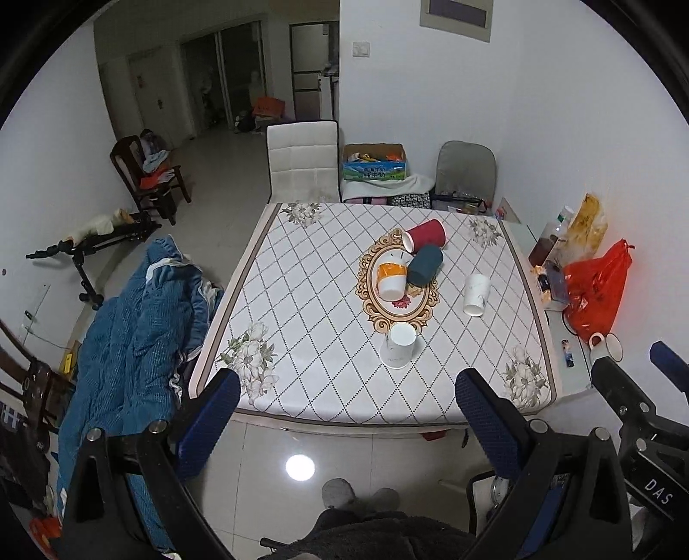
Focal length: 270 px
| the orange-banded cup at (392, 280) or the red cup at (426, 234) farther away | the red cup |
| distance camera to the table at (301, 301) | 0.63 m |
| the teal cup at (426, 265) depth value | 0.62 m |
| the surface at (281, 177) z distance from camera | 1.36 m |
| camera depth of the surface at (401, 266) | 0.61 m |
| more distant of the surface at (194, 188) / the surface at (262, 112) | the surface at (262, 112) |
| the surface at (212, 145) depth value | 3.24 m |
| straight-line distance the table at (301, 301) to the teal cup at (426, 265) | 0.31 m |
